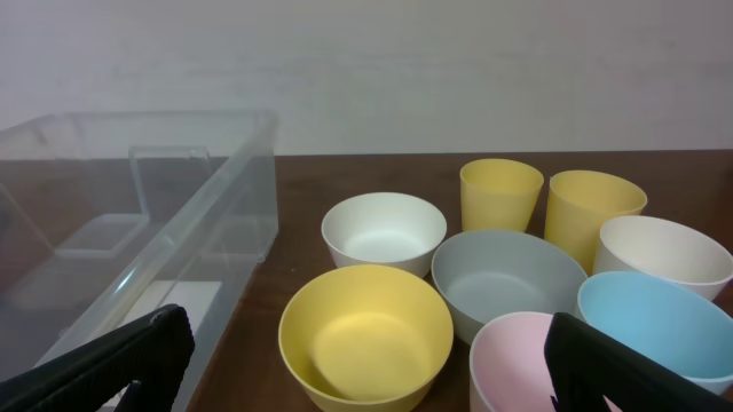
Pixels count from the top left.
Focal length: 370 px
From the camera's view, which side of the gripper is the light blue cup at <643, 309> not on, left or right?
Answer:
Left
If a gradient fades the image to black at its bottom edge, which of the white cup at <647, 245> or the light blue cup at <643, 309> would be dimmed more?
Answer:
The light blue cup
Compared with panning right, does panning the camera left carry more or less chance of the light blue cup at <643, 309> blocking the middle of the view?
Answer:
Less
